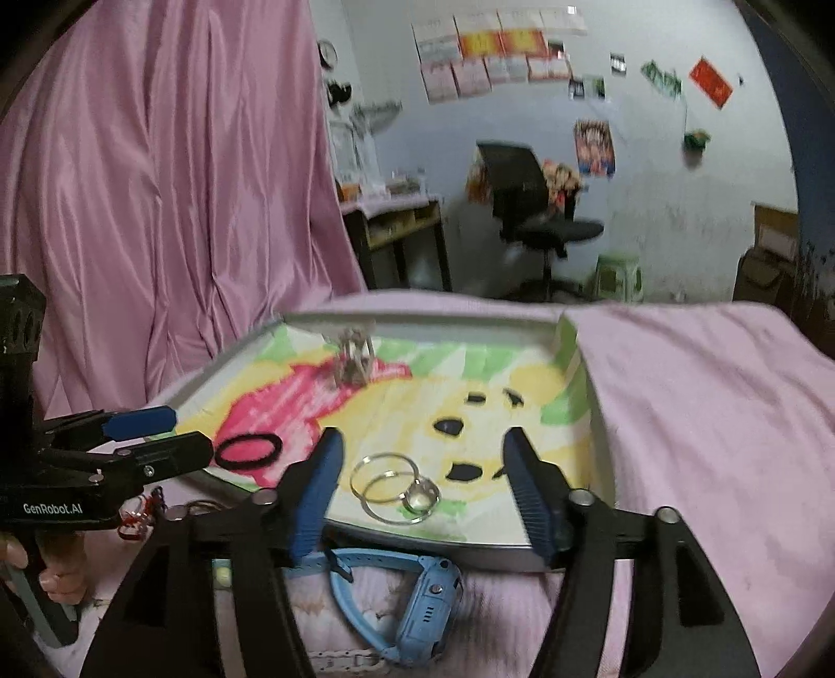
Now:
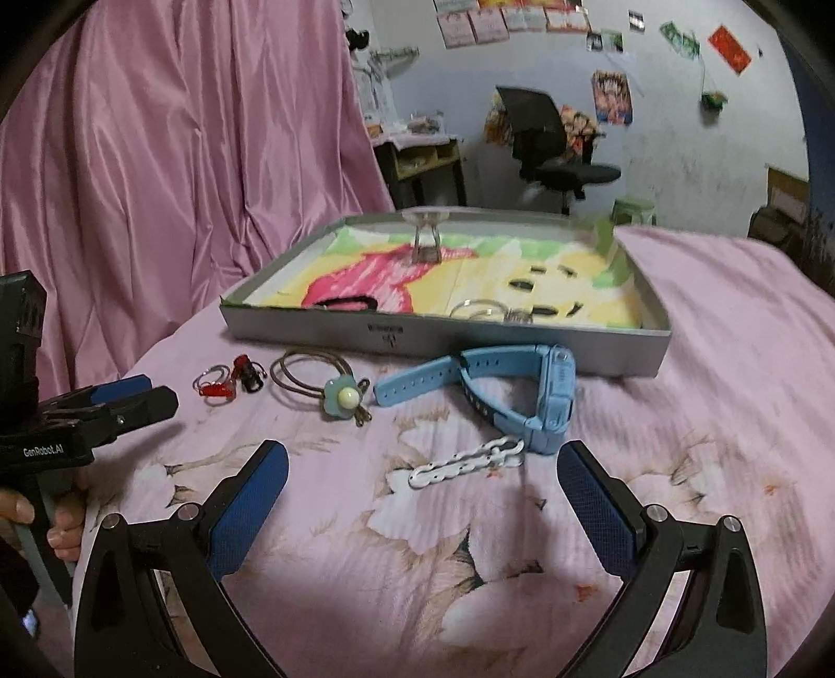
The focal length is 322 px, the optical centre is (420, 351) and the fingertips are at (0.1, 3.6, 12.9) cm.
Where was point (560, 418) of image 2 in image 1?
[419, 656]
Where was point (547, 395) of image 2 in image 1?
[404, 635]
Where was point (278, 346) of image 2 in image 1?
[192, 486]
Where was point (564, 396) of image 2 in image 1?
[422, 640]
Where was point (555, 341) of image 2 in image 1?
[441, 554]
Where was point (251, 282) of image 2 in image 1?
[185, 390]
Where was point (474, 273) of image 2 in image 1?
[398, 406]
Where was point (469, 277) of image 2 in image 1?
[391, 413]
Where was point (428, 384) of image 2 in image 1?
[306, 569]
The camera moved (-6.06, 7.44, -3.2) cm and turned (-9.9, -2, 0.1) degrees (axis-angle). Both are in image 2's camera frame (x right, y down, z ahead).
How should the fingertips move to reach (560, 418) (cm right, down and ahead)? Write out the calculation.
Same point in image 1: (419, 656)
Lens distortion: too large to triangulate
Estimated depth ≈ 13.5 cm
Right of the camera ≈ 6.4 cm
Down from the camera ≈ 3.1 cm
Offset = (right, down, depth) - fingertips = (6.4, 3.1, 13.5) - (0.1, 3.6, 12.9) = (6.3, -0.5, 0.6) cm
Would the fingertips close on that exact spot? no
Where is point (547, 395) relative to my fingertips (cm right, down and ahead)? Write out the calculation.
Same point in image 1: (404, 635)
Lens distortion: too large to triangulate
Estimated depth ≈ 13.9 cm
Right of the camera ≈ 5.8 cm
Down from the camera ≈ 2.0 cm
Offset = (right, down, depth) - fingertips = (5.8, 2.0, 13.9) - (0.1, 3.6, 12.9) = (5.7, -1.6, 1.0) cm
Would the fingertips close on that exact spot? no
